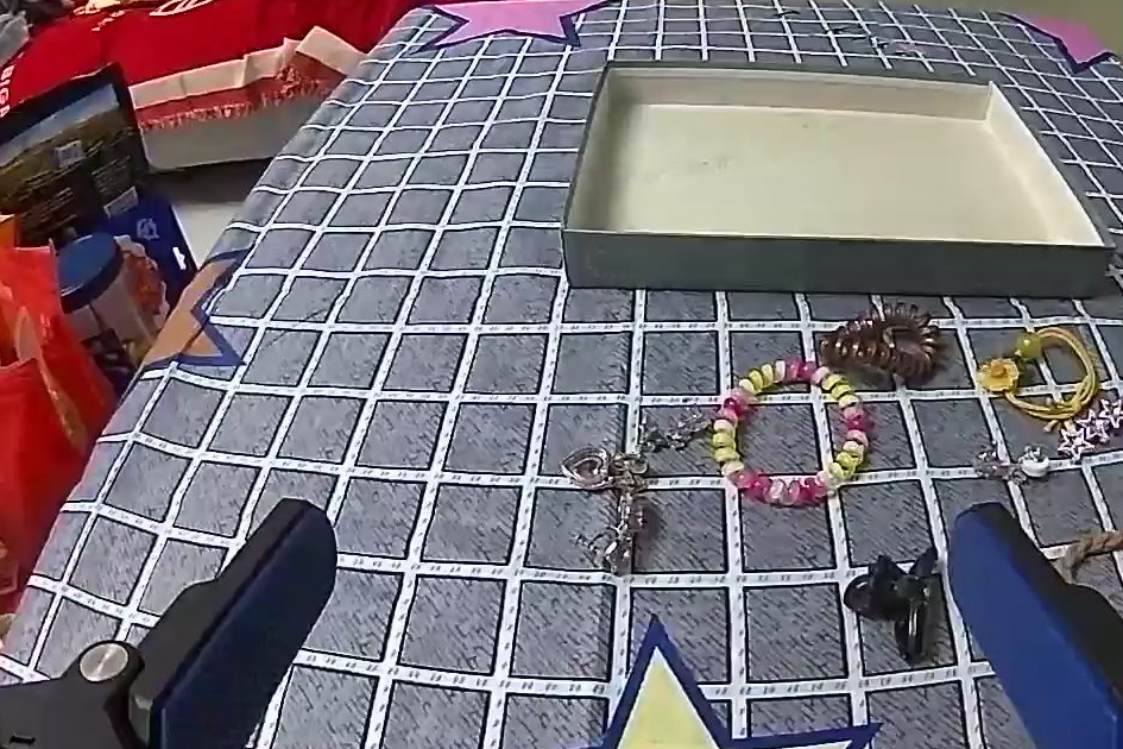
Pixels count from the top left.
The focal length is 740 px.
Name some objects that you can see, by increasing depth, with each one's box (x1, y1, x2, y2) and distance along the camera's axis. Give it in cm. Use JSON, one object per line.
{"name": "black hair claw clip", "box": [844, 548, 945, 666], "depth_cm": 22.0}
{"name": "colorful beaded bracelet", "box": [709, 360, 869, 505], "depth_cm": 26.7}
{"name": "yellow hair tie", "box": [976, 327, 1100, 423], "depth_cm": 30.5}
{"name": "brown spiral hair tie", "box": [818, 306, 952, 384], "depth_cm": 32.7}
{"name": "shallow rectangular box", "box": [562, 63, 1112, 297], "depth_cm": 43.9}

